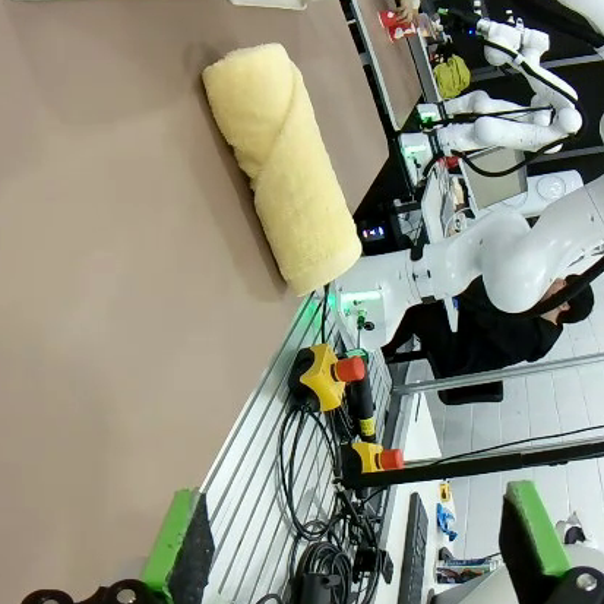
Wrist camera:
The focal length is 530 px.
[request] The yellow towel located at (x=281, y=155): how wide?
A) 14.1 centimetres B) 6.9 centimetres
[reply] B)
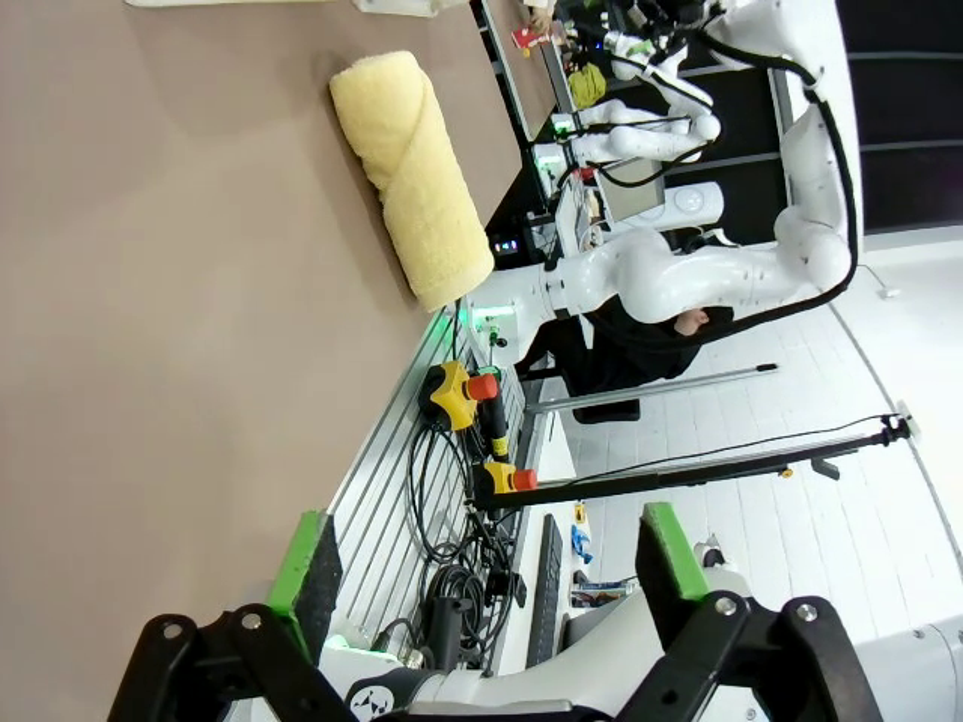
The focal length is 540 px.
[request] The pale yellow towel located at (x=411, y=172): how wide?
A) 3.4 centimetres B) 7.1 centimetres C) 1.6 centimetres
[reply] B)
